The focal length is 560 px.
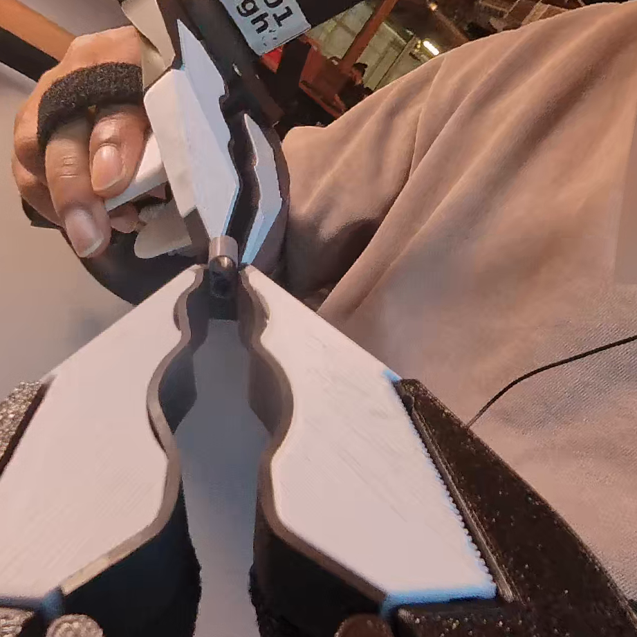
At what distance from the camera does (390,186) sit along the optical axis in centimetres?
40.7

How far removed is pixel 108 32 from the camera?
22.4 centimetres

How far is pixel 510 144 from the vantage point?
0.319 m

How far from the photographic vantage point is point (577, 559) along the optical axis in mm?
73

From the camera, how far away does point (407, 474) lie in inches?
3.21

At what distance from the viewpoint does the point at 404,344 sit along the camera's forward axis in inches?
12.15

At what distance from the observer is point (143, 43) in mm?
185
